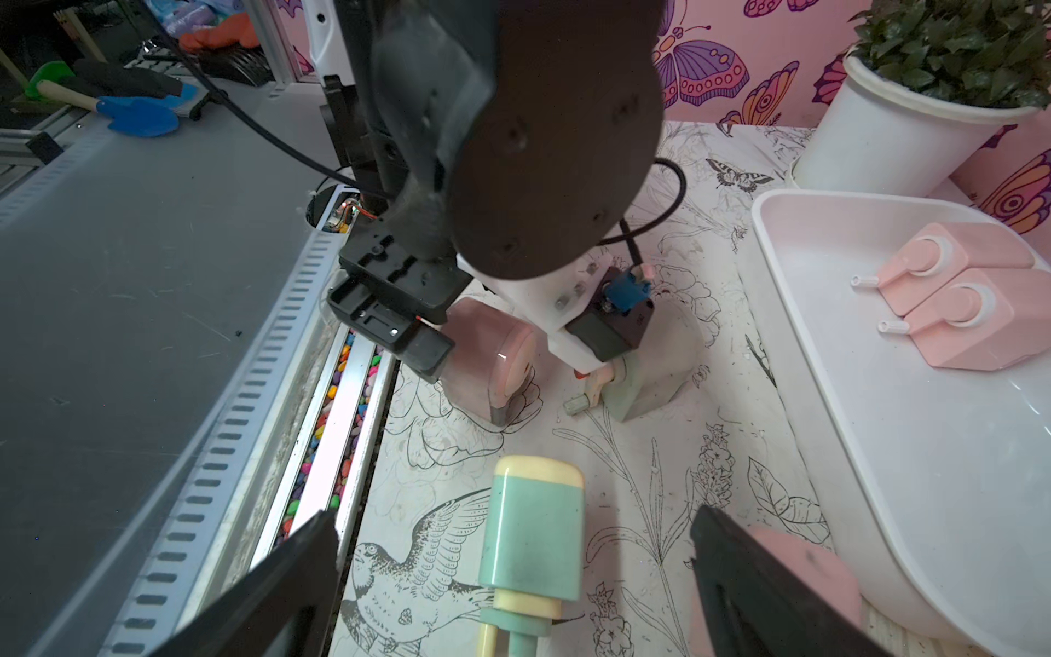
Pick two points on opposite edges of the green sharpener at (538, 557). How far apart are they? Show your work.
Physical size ≈ 5.2 cm
Edges: (482, 555), (583, 559)
Size in the image = √((583 - 482)² + (559 - 555)²) = 101 px
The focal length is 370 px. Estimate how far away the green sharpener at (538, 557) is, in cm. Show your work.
Depth = focal length · physical size / size in the image = 370 · 5.2 / 101 = 19.0 cm
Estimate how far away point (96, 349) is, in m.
0.33
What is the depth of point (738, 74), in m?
0.61
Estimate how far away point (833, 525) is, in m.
0.27
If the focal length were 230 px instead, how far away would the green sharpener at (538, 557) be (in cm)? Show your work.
Depth = focal length · physical size / size in the image = 230 · 5.2 / 101 = 11.8 cm
